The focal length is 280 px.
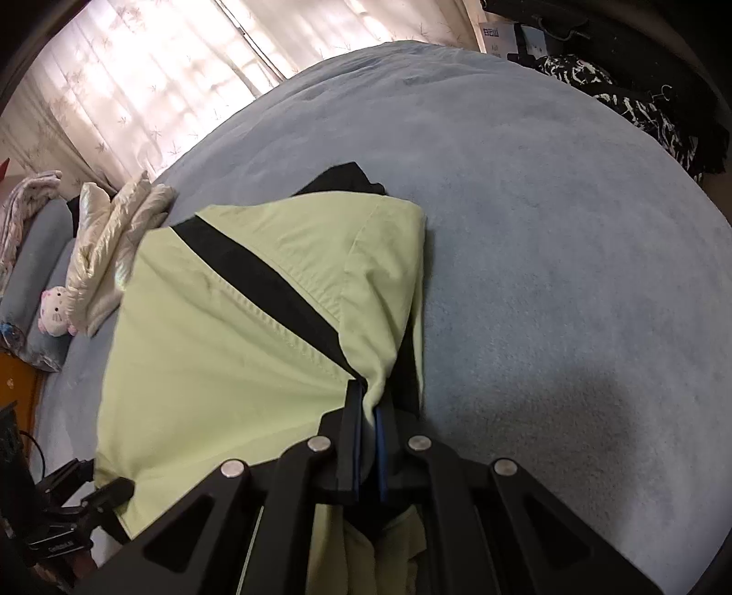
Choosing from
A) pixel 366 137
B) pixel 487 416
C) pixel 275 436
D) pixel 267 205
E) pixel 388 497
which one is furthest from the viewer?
pixel 366 137

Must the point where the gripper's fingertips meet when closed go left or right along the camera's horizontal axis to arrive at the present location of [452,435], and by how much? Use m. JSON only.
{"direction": "right", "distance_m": 0.033}

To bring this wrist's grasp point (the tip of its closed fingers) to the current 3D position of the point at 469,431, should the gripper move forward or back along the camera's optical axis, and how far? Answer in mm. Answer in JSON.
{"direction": "back", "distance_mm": 29}

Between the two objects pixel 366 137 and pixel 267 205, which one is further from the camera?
pixel 366 137

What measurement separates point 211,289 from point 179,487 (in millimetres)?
134

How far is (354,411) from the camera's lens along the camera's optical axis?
94 mm

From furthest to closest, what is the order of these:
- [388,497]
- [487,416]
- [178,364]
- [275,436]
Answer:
[178,364], [275,436], [487,416], [388,497]

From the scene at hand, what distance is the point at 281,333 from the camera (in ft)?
0.462

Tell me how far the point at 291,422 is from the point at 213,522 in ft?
0.273

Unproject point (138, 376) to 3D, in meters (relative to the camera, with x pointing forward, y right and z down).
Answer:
(0.155, -0.172, 0.046)

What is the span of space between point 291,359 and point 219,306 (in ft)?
0.224

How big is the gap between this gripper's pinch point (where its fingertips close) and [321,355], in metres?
0.029

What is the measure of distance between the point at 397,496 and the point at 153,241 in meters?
0.320

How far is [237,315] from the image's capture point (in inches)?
6.09

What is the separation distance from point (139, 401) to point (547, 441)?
0.242 metres

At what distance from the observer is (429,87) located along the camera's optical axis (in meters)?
0.288

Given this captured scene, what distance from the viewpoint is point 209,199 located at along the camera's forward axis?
14.14 inches

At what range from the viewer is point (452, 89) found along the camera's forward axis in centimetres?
26.4

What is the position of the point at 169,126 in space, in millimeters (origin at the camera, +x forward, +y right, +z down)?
(812, -897, -853)

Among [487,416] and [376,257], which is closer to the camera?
[487,416]

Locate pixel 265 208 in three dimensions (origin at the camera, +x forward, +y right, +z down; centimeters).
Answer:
(19.3, -7.8, -8.0)

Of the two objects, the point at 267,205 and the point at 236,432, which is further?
the point at 267,205

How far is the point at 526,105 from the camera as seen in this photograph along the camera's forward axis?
19.5 centimetres

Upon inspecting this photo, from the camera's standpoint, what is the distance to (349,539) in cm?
8.4

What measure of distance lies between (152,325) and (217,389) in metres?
0.099

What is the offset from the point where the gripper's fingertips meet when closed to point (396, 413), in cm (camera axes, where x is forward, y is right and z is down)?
(-3.6, 0.9, -0.2)

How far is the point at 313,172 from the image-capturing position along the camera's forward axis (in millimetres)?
262
